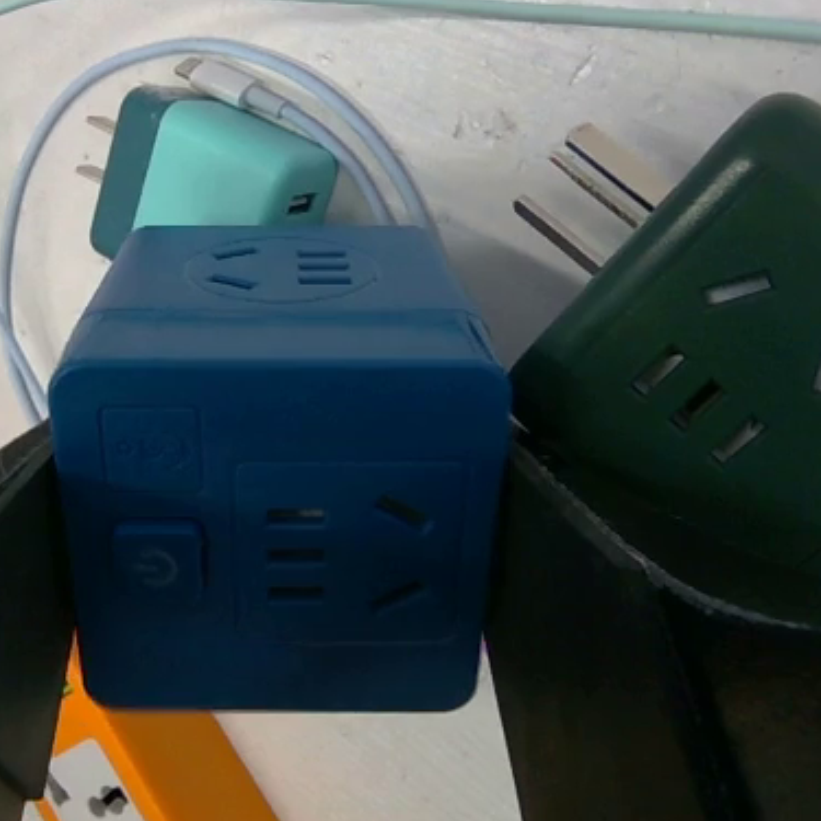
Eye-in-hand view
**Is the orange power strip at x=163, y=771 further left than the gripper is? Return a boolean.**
True

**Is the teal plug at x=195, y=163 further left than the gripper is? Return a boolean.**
True

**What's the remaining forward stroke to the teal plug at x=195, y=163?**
6.0 centimeters.

